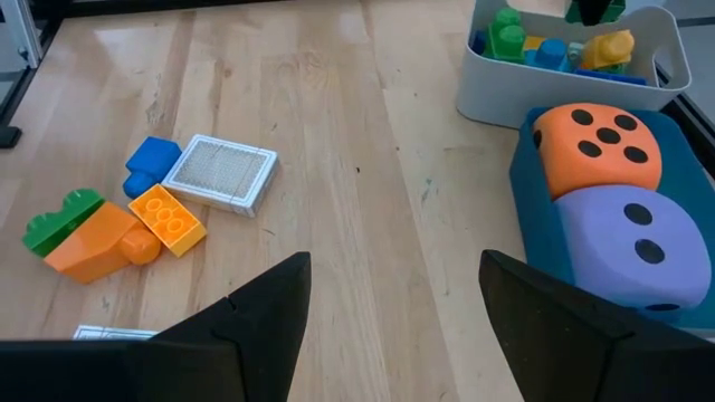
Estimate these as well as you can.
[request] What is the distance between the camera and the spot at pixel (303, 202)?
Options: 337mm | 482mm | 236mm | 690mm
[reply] 337mm
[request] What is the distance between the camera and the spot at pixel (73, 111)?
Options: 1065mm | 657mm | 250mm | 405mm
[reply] 405mm
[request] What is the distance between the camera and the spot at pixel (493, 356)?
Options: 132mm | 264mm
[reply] 264mm
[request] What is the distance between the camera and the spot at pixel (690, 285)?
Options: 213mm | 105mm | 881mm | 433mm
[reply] 213mm
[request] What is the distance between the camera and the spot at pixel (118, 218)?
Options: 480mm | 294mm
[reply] 294mm
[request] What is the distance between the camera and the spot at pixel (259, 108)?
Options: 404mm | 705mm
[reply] 404mm
